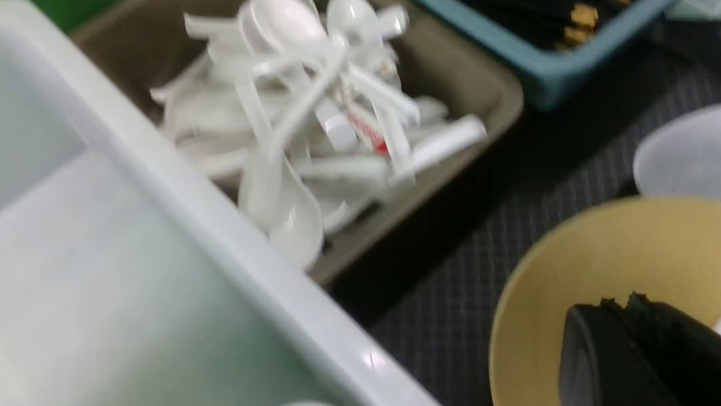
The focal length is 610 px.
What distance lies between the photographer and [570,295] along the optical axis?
0.379 meters

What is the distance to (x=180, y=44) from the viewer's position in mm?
548

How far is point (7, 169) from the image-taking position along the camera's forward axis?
50.6 cm

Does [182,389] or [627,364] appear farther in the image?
[182,389]

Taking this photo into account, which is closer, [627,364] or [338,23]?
[627,364]

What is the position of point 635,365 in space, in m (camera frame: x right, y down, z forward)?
(0.043, 0.025, 0.093)

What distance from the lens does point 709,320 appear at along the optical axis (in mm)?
377

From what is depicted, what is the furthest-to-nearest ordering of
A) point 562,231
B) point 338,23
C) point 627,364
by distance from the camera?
1. point 338,23
2. point 562,231
3. point 627,364

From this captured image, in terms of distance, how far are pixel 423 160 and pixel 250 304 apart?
166 mm

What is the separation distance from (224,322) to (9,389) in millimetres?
159

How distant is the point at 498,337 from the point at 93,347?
0.984 feet

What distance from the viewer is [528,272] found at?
0.357 meters

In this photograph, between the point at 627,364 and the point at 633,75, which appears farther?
the point at 633,75

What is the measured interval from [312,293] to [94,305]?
0.248m

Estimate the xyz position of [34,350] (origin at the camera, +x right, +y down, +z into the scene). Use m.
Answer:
(-0.240, 0.109, 0.464)

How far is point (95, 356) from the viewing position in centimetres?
45.5

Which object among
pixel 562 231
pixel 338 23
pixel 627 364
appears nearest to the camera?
pixel 627 364

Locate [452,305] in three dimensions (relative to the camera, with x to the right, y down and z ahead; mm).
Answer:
(66, 74, 436)

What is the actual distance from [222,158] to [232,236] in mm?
113

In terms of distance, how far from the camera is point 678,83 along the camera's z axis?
49.8cm

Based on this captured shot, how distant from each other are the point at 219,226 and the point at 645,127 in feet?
1.145

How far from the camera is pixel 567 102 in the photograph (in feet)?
1.644

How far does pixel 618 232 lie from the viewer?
0.375 meters
